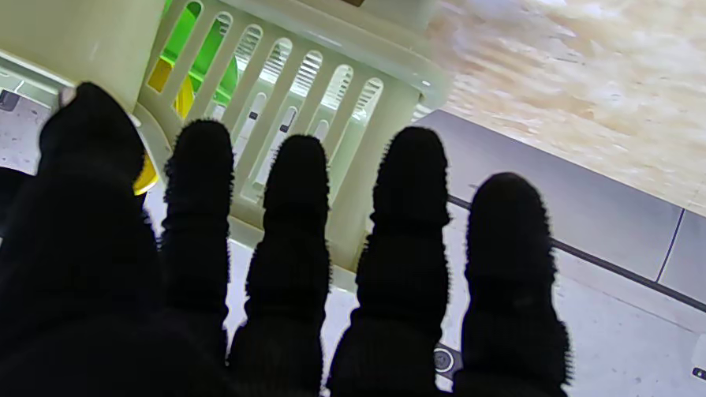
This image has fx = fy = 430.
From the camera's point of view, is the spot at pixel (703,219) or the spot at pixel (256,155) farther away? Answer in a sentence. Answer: As for the spot at pixel (256,155) and the spot at pixel (703,219), the farther away is the spot at pixel (703,219).
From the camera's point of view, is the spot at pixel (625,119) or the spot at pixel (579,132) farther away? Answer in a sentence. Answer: As for the spot at pixel (579,132) and the spot at pixel (625,119), the farther away is the spot at pixel (579,132).
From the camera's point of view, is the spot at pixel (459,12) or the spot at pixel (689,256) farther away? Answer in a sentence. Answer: As for the spot at pixel (689,256) and the spot at pixel (459,12), the farther away is the spot at pixel (689,256).
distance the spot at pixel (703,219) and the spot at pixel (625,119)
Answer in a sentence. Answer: A string stretched from the spot at pixel (703,219) to the spot at pixel (625,119) would measure 283 millimetres.
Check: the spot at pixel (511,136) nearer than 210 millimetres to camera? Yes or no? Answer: No
